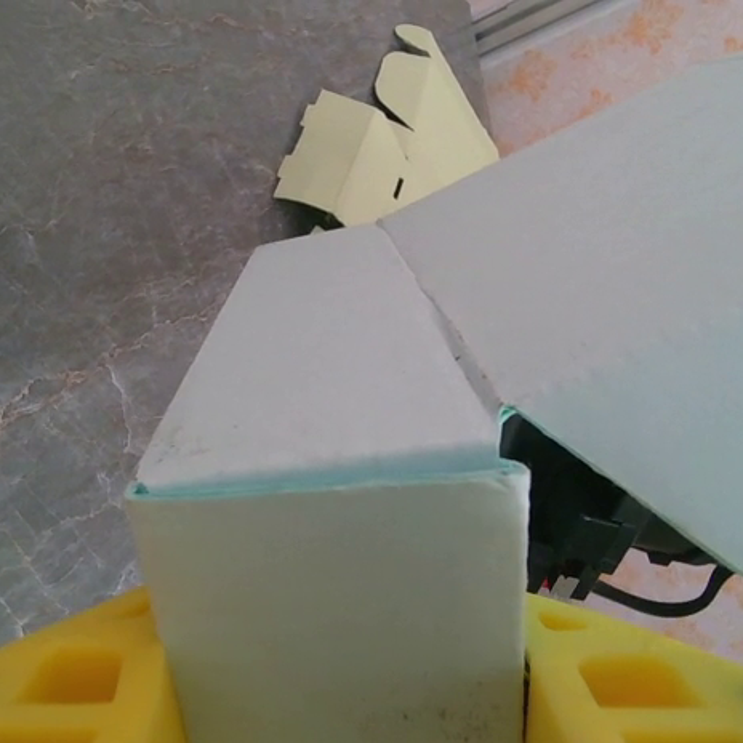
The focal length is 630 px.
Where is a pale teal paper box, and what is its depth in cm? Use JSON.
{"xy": [341, 626], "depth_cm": 6.0}
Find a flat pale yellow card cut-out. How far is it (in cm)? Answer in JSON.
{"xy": [388, 152], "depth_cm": 42.3}
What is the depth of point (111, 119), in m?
0.294
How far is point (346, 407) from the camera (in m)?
0.065
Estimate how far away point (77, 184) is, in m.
0.277
